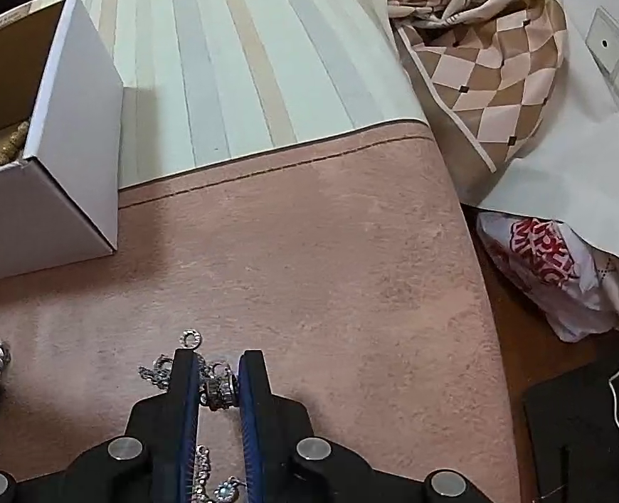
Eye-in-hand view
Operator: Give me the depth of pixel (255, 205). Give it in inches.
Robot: Roughly 7.5 in from the viewpoint.
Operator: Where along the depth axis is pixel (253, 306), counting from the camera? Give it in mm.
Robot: It's about 169 mm away.
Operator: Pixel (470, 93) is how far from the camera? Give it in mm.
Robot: Maybe 566 mm.
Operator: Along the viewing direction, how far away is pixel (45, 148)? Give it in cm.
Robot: That's 12.6 cm.
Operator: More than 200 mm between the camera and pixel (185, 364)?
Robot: No.
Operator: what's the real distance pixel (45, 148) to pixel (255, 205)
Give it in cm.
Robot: I get 9.2 cm.
